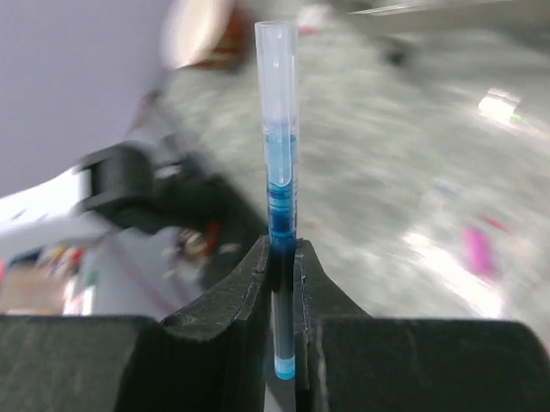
Operator: When you look at this picture and think about how far things are from the camera, which would you say is nearer, pixel [63, 272] or pixel [429, 130]?
(1) pixel [63, 272] (2) pixel [429, 130]
Robot: 2
Operator: When you look at this picture and think about how far things are from the camera, which would you say is nearer, pixel [121, 133] or pixel [324, 154]?
(1) pixel [324, 154] (2) pixel [121, 133]
Robot: 1
Operator: When you look at this picture and think about how far things are from the camera, which would you say is nearer, pixel [47, 146] or pixel [409, 363]?
(1) pixel [47, 146] (2) pixel [409, 363]
Robot: 2
Operator: Measure pixel [47, 146] to pixel [429, 130], straight line.
(1) 92.5 cm (2) 60.5 cm
Robot: 2
Operator: Estimate depth: pixel [305, 293].
(1) 6.3 cm (2) 9.1 cm
Robot: 2
